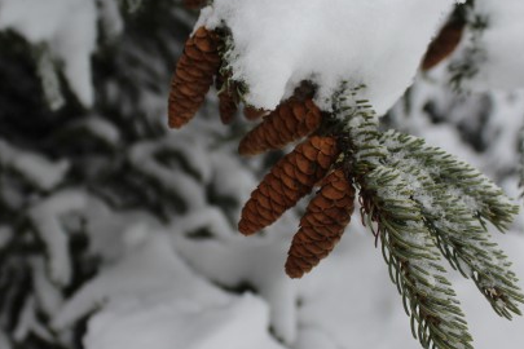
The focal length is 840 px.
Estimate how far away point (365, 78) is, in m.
0.377
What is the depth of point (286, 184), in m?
0.348
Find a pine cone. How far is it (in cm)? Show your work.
Position in the image: (321, 224)
Endpoints: (294, 278), (346, 173)
Apparent span = sqrt((346 - 294)**2 + (278 - 173)**2) = 117 px
Physical span ~ 4.8 cm
Depth = focal length * physical span / apparent span = 840 * 4.8 / 117 = 34.5 cm
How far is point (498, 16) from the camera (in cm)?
44.2
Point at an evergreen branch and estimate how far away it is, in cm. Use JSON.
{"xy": [430, 232], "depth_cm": 35.5}
